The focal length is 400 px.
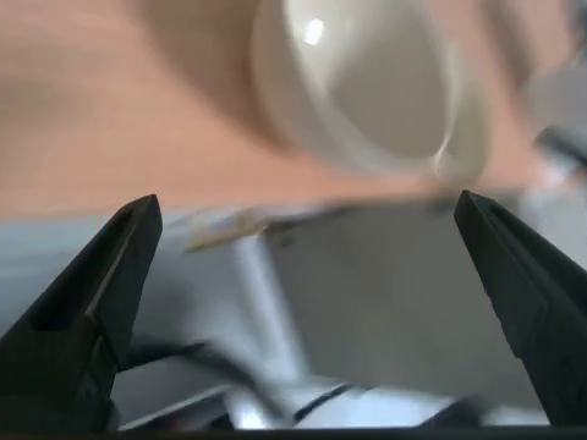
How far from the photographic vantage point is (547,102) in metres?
0.564

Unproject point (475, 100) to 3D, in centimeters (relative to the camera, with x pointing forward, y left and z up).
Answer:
(39.7, -17.9, 11.8)

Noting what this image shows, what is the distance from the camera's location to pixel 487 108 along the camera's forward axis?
16.51 inches

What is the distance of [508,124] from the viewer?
45.7 cm

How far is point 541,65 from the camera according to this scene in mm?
588

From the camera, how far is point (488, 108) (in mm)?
424

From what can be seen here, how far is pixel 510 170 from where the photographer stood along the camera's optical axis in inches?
17.52

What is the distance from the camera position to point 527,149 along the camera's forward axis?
1.596 ft

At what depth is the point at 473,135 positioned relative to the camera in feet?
1.253

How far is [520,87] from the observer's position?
0.506 metres
